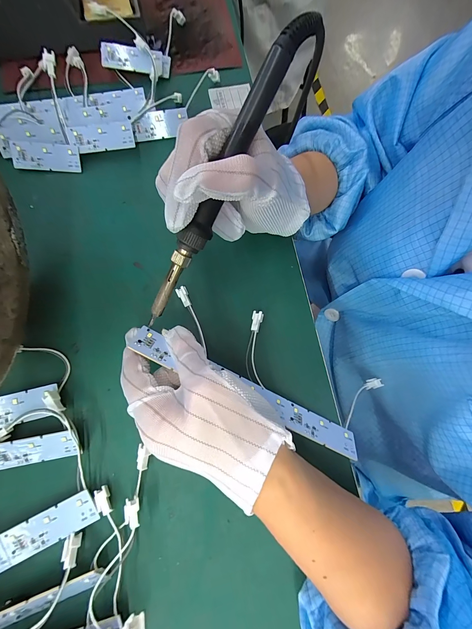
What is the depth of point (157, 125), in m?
0.279
